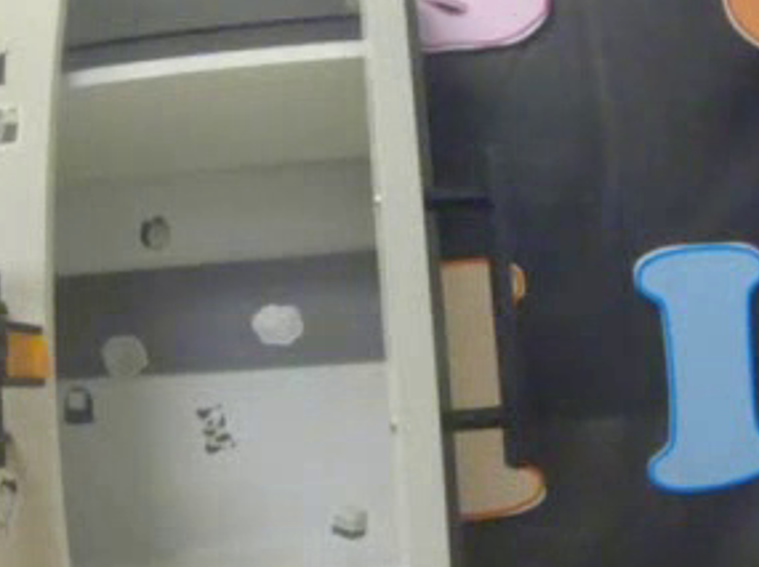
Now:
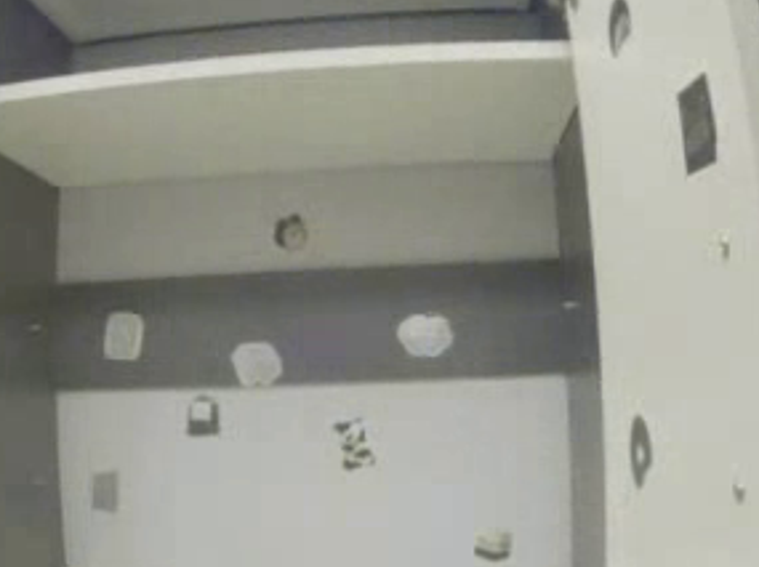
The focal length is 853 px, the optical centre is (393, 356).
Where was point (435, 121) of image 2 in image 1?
[263, 122]
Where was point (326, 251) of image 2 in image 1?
[186, 249]
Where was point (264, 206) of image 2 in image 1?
[130, 209]
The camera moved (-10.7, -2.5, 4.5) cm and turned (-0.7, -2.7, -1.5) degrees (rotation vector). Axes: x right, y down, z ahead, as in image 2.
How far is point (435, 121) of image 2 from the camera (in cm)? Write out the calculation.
Same point in image 1: (263, 122)
Lens distortion: too large to triangulate
Estimated depth ≈ 66.7 cm
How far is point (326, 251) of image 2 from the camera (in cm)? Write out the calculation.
Same point in image 1: (186, 249)
Lens distortion: too large to triangulate
Estimated depth ≈ 84.6 cm
